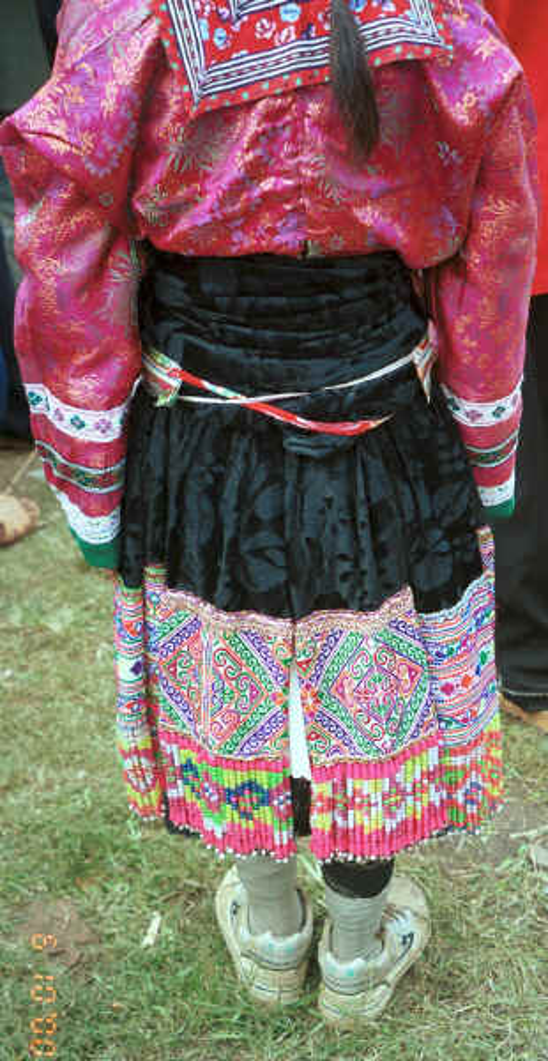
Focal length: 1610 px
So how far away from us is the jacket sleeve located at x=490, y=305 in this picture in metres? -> 1.56 m
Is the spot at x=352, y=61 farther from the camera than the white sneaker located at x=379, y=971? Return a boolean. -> false
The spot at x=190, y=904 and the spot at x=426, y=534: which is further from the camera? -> the spot at x=190, y=904
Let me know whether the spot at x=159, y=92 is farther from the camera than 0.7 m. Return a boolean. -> true
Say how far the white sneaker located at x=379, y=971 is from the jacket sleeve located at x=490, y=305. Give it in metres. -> 0.85 m
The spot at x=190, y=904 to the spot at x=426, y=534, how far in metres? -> 0.78 m
